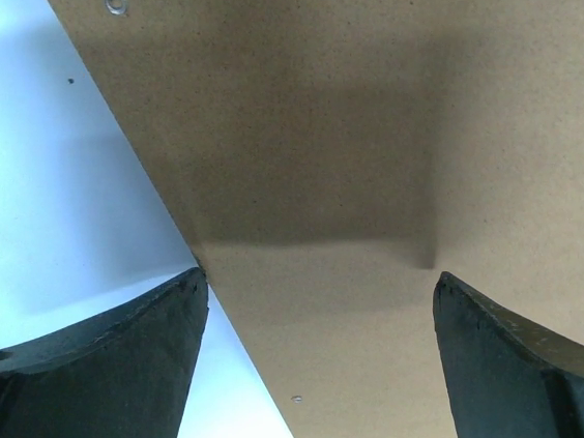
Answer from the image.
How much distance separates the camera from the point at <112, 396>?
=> 89 mm.
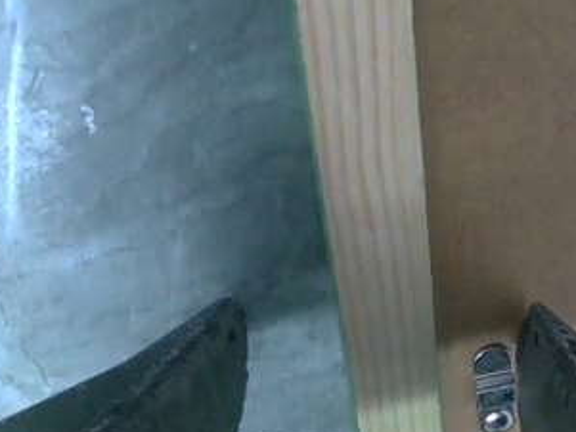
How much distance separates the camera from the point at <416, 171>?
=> 131 mm.
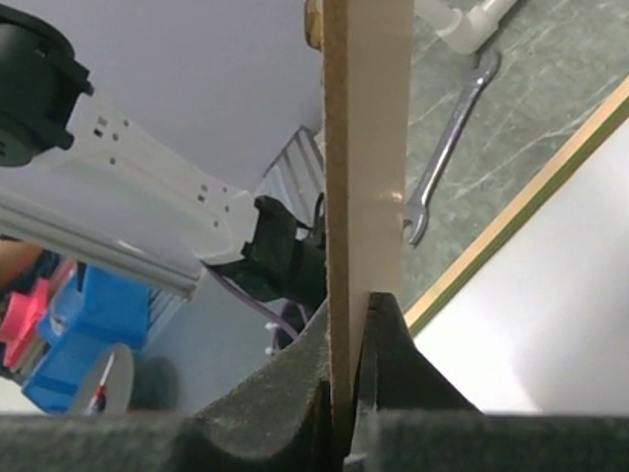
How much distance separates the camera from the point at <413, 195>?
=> 674 mm.
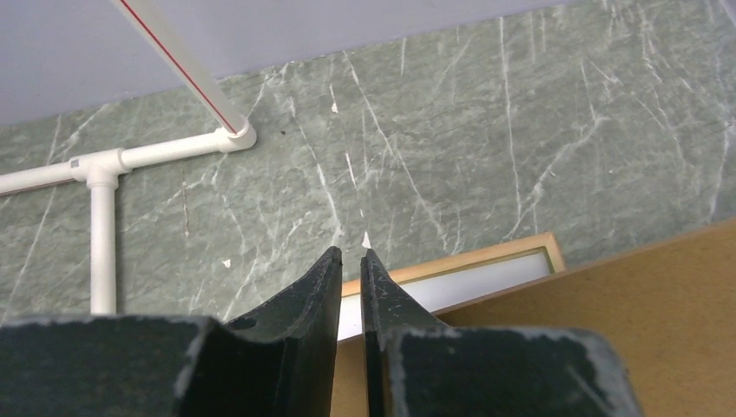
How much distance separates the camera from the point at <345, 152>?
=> 507 mm.
